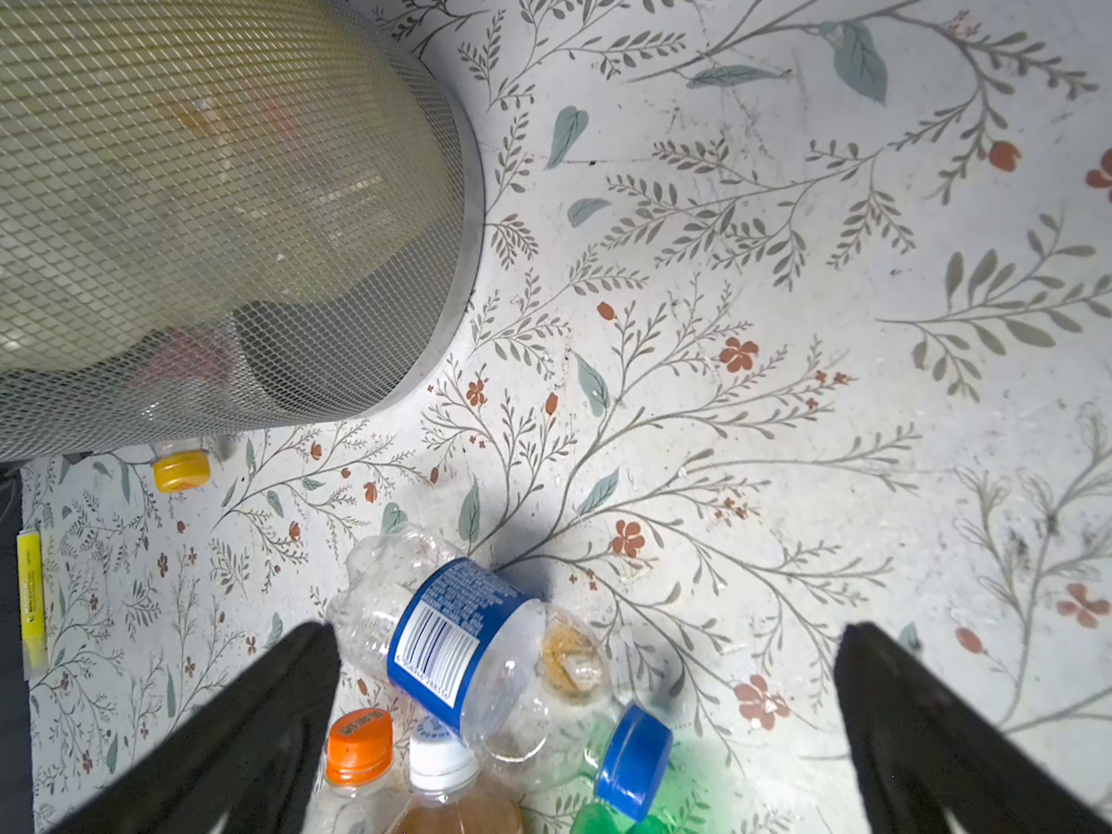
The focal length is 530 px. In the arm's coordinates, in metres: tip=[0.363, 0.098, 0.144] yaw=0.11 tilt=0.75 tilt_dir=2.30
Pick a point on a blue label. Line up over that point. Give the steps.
Blue label: at (455, 615)
Where the gripper would land: (754, 530)
Gap right in the picture ≈ -0.111 m
Gap up in the picture ≈ -0.034 m
Picture right, in the arm's axes = (cos(yaw), sin(yaw)) = (cos(0.11), sin(0.11)) = (0.994, 0.110)
Picture up, in the arm's axes = (-sin(yaw), cos(yaw)) = (-0.110, 0.994)
Move = gap right * picture right + gap up * picture up = -0.111 * (0.994, 0.110) + (-0.034) * (-0.110, 0.994) = (-0.107, -0.046) m
Goal = tip + move = (0.363, 0.098) + (-0.107, -0.046) = (0.256, 0.052) m
Distance to move = sqrt((-0.107)^2 + (-0.046)^2) = 0.116 m
Lined up to begin with (within 0.02 m)? 0.116 >= 0.02, so no
